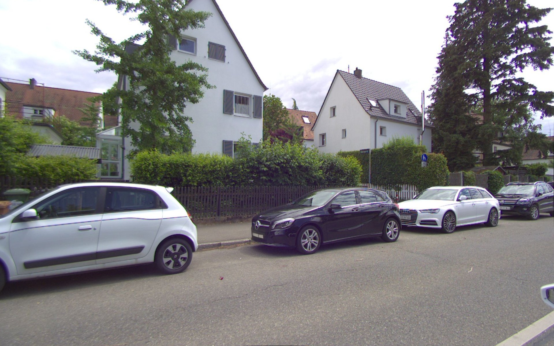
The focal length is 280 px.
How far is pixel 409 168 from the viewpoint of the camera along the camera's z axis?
15758 millimetres

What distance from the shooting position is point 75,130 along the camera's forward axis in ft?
92.6

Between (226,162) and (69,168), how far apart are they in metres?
4.60

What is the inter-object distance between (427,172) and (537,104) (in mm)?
17489

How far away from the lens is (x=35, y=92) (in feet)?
106

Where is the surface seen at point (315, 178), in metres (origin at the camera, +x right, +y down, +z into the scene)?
(1.58, 0.13, 12.24)

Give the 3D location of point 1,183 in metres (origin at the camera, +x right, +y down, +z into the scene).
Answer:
(-7.35, 0.22, 7.52)

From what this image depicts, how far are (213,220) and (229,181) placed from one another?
1538mm

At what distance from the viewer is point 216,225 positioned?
29.9ft

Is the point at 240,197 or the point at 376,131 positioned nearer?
the point at 240,197

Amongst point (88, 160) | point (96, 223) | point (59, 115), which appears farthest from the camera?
point (59, 115)

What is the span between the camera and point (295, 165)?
11397mm

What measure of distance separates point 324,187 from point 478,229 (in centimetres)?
543

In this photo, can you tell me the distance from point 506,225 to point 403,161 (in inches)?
259

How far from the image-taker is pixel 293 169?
11.4 metres

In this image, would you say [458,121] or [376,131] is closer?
[376,131]

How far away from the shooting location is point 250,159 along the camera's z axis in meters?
10.7

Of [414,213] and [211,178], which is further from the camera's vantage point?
[211,178]

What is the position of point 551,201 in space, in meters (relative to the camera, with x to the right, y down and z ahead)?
(13.39, 1.24, 13.96)

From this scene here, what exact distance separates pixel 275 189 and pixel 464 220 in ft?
21.7

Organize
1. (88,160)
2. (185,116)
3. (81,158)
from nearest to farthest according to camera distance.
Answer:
(81,158) < (88,160) < (185,116)

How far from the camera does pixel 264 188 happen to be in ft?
35.3

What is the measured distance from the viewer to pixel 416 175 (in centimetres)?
1548
